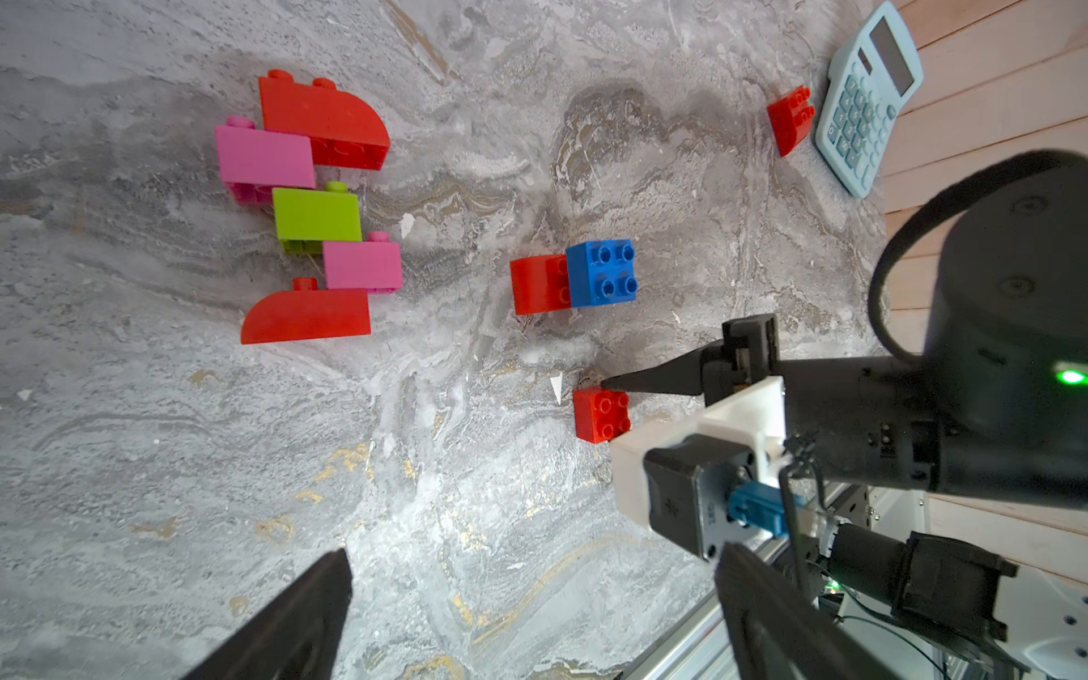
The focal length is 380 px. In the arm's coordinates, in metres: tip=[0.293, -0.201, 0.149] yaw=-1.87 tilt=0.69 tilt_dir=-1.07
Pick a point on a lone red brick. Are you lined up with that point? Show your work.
Lone red brick: pixel (791, 117)
Spot straight below the gripper: (414, 446)
Offset right in the picture ≈ 0.335 m
Offset up in the picture ≈ 0.251 m
Picture right, in the arm's axes = (cos(yaw), sin(yaw)) = (cos(-1.87), sin(-1.87)) = (-0.295, -0.956)
Picture up, in the arm's axes = (-sin(yaw), cos(yaw)) = (0.956, -0.295)
Move = offset right × picture right + offset up × picture up = 0.335 × (-0.295, -0.956) + 0.251 × (0.956, -0.295) = (0.141, -0.394) m
New position = tip + move = (0.293, -0.201) + (0.141, -0.394) = (0.434, -0.595) m
Length of the move = √(0.141² + (-0.394)²) = 0.418 m
Lined up (within 0.02 m)? 0.418 ≥ 0.02, so no
